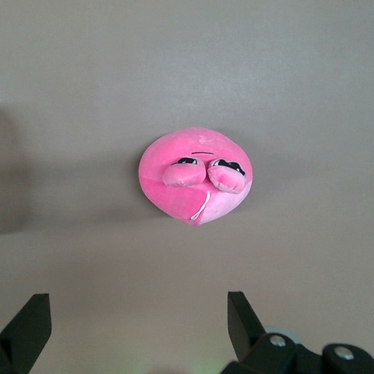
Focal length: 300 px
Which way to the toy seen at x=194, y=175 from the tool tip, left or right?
right
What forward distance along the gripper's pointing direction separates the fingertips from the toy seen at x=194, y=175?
0.231 m
